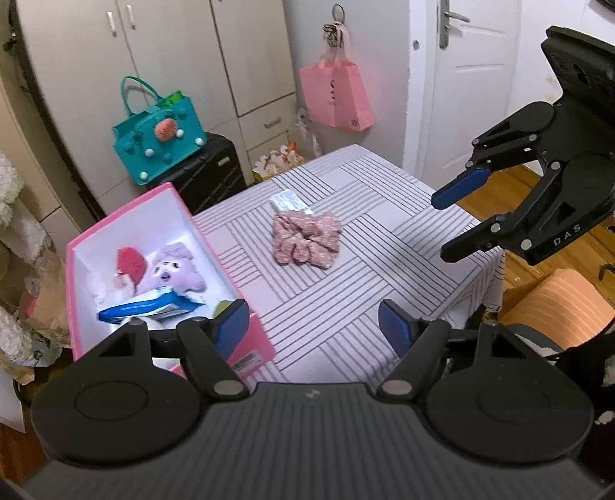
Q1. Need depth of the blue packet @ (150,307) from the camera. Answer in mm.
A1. 298 millimetres

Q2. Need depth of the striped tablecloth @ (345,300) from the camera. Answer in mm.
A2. 367 millimetres

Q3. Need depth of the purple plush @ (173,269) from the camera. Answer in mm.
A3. 377 millimetres

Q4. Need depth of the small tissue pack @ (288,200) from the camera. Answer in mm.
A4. 481 millimetres

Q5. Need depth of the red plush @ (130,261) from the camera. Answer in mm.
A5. 385 millimetres

